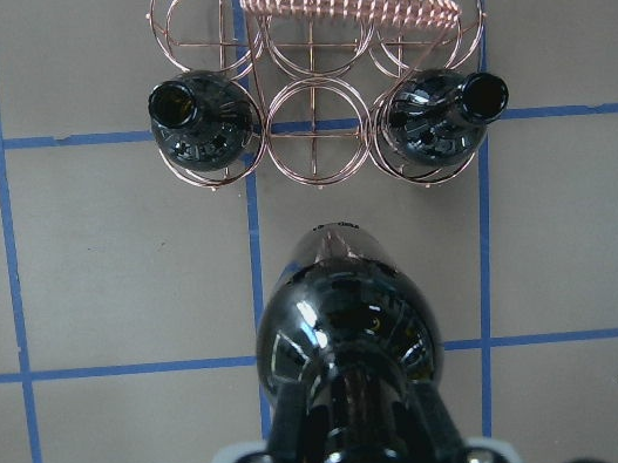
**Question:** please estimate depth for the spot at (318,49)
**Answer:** 52.6 centimeters

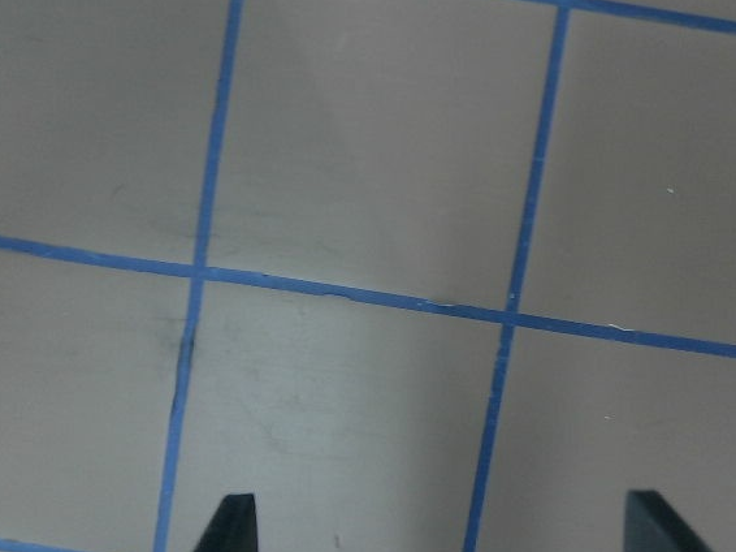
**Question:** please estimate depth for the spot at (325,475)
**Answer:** 46.8 centimeters

